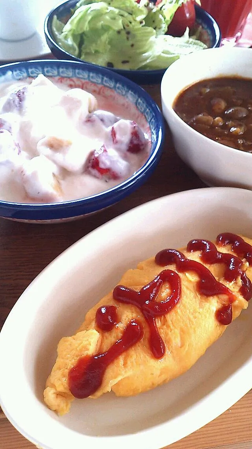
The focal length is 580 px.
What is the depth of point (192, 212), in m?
0.387
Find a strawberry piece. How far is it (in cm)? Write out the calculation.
Location: (100, 165)
Edges: (93, 150), (108, 179)
Span in the image = sqrt((108 - 93)^2 + (179 - 150)^2) = 33 px
True span ≈ 2.2 cm
Distance = focal length * true span / span in the image = 580 * 2.2 / 33 = 38.7 cm
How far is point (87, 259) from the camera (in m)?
0.359
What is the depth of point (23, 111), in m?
0.417
